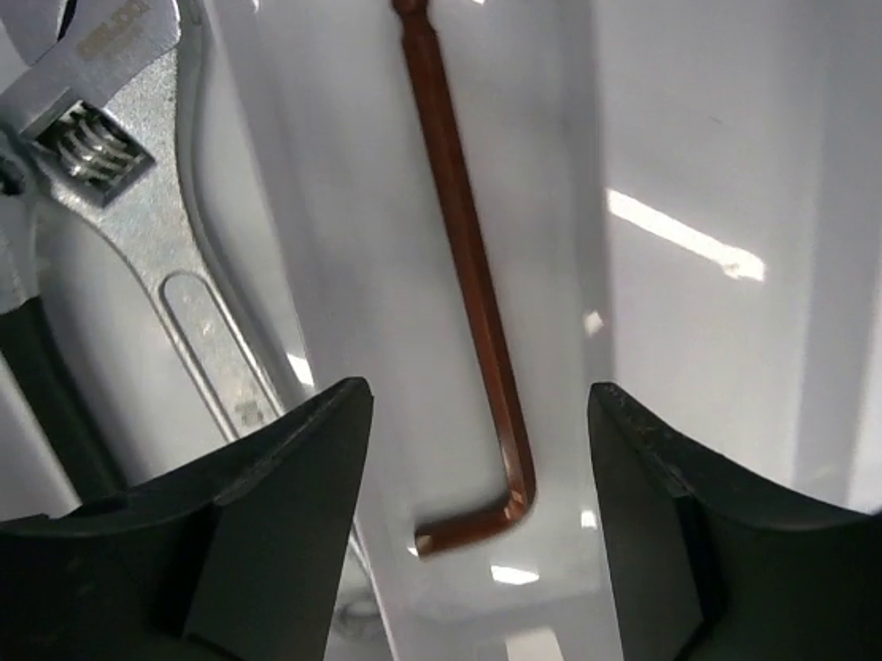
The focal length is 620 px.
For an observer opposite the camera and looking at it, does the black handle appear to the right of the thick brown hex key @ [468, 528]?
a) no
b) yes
b
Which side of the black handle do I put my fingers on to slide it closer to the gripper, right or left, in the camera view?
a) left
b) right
a
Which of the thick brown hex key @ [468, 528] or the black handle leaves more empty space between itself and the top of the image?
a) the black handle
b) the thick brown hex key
b
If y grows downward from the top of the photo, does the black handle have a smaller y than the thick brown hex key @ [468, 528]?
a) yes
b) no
a
